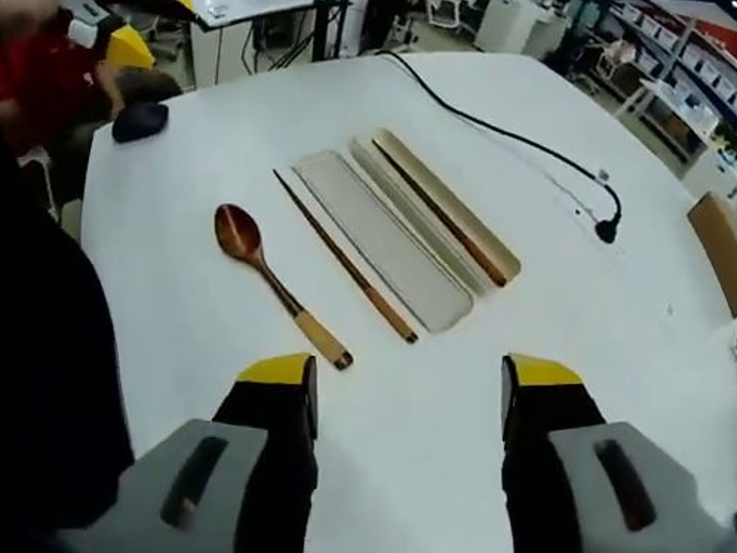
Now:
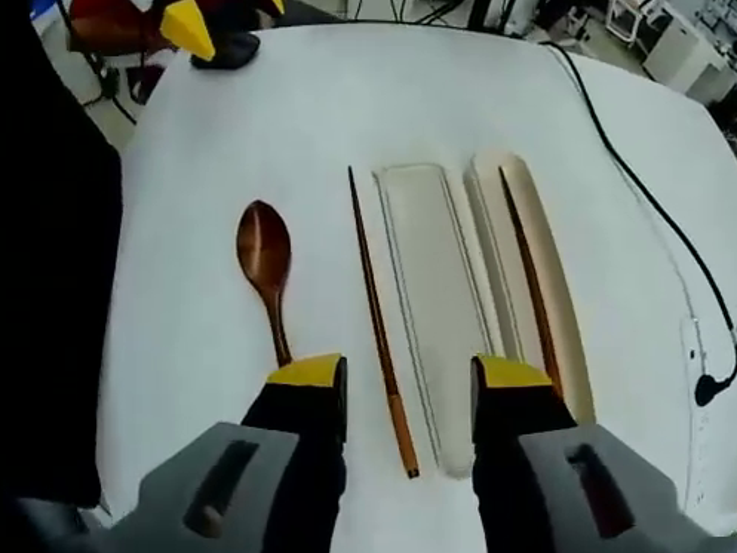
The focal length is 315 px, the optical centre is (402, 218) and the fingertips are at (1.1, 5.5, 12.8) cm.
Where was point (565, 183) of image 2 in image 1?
[423, 139]
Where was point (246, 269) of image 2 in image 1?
[230, 250]
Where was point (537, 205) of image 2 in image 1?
[409, 154]
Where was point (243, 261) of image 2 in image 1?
[226, 247]
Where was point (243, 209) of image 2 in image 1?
[214, 213]
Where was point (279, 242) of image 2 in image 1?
[248, 225]
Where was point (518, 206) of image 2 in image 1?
[396, 159]
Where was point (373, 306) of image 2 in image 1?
[330, 245]
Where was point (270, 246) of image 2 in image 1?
[243, 230]
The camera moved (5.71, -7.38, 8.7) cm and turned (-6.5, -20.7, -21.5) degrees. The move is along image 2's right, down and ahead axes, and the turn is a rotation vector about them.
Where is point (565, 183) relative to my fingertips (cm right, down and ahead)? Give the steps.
Match in image 1: (423, 139)
Lens distortion: noticeable, but triangulation still works here
With the camera's turn undone = (423, 139) rotated by (6.5, 20.7, 21.5) degrees = (587, 127)
Shift in y = 127 - 183 = -56 px
Pixels from centre = 127 - 218 = -91 px
Depth = (focal length × move down - pixels from centre × move ahead) / shift = (315 × (-7.38) - (-91) × 8.7) / (-56) = (-2324.7 - (-791.7)) / (-56) = -1533 / (-56) = 27.4 cm
Right of the camera ≈ 15.9 cm
Down from the camera ≈ -3.4 cm
Offset = (right, down, depth) - fingertips = (15.9, -3.4, 27.4) - (1.1, 5.5, 12.8) = (14.8, -8.9, 14.6) cm
Would the fingertips close on that exact spot? no
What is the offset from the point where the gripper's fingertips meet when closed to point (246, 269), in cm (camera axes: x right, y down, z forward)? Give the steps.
Match in image 1: (230, 250)
Lens distortion: noticeable, but triangulation still works here
With the camera's turn undone = (230, 250) rotated by (6.5, 20.7, 21.5) degrees = (362, 175)
Shift in x = 362 - 246 = 116 px
Pixels from centre = 362 - 402 = -40 px
Depth = (focal length × move right - pixels from centre × move ahead) / shift = (315 × 5.71 - (-40) × 8.7) / 116 = (1798.65 - (-348)) / 116 = 2146.65 / 116 = 18.5 cm
Right of the camera ≈ -10.1 cm
Down from the camera ≈ 3.3 cm
Offset = (right, down, depth) - fingertips = (-10.1, 3.3, 18.5) - (1.1, 5.5, 12.8) = (-11.2, -2.2, 5.7) cm
Would the fingertips close on that exact spot? no
